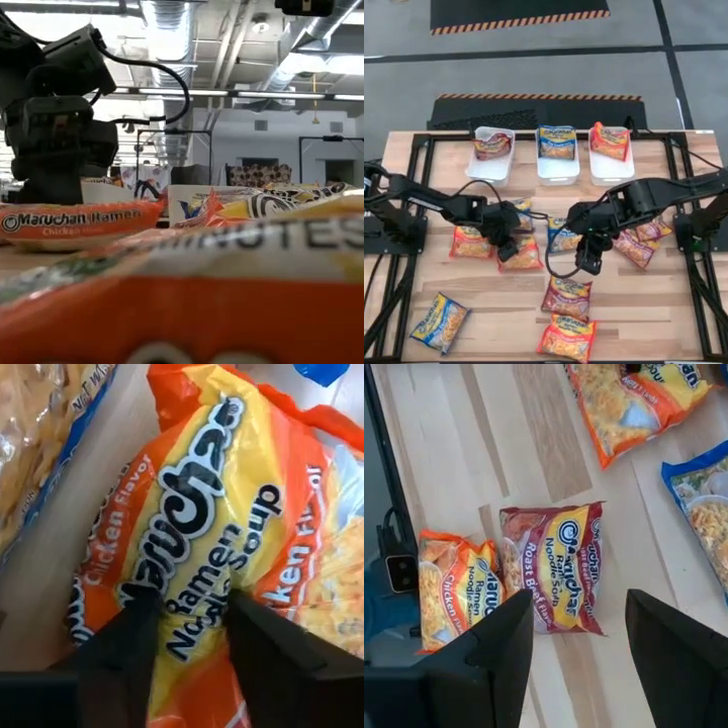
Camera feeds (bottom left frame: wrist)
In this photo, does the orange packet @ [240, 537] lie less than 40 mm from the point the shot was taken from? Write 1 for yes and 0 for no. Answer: 0
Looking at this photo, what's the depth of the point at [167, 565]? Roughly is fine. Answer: I'd say 90 mm.
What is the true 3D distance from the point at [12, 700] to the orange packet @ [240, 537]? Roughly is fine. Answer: It's about 65 mm.
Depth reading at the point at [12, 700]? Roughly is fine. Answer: Estimated at 34 mm.
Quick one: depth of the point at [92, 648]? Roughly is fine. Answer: It's about 65 mm away.
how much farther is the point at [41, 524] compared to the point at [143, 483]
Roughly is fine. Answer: by 30 mm
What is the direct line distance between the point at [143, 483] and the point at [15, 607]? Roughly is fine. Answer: It's about 69 mm.
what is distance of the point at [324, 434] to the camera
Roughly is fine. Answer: Roughly 103 mm.
